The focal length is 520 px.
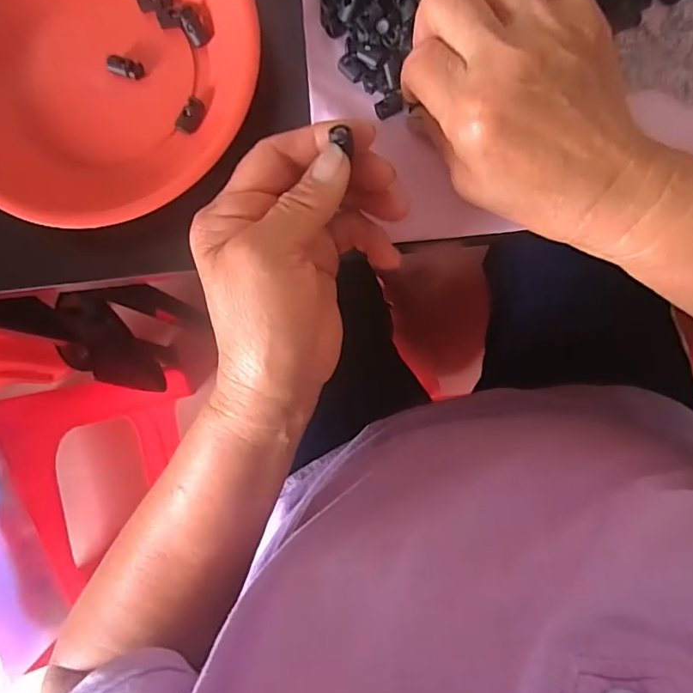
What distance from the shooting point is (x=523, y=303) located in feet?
1.843

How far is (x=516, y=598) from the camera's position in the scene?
0.202m

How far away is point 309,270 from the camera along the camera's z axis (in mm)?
229

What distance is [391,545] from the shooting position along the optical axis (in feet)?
0.775

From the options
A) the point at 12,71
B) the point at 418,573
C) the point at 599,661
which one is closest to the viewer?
the point at 599,661

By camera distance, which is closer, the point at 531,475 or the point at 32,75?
the point at 531,475

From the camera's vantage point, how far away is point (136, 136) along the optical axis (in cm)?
30.9

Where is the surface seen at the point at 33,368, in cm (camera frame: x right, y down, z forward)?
(-63.8, 4.5, 103.9)

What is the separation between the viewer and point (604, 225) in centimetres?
23.9

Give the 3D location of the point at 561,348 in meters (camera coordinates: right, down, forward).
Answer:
(0.218, 0.002, 0.542)

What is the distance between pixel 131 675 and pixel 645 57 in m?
0.413

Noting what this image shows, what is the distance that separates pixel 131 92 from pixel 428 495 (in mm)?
293

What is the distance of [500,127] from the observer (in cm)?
22.0

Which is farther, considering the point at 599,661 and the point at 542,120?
the point at 542,120

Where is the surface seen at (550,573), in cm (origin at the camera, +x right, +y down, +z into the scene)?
(8.0, 8.9, 20.8)

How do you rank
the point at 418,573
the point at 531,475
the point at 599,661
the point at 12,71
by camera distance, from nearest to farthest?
the point at 599,661 → the point at 418,573 → the point at 531,475 → the point at 12,71

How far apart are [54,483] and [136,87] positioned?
53.5 cm

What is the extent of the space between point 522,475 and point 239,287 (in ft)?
0.568

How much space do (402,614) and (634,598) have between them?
0.085m

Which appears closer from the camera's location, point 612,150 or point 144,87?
point 612,150

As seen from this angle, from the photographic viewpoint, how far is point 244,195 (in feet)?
0.762

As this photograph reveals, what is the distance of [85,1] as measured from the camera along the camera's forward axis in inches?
12.36
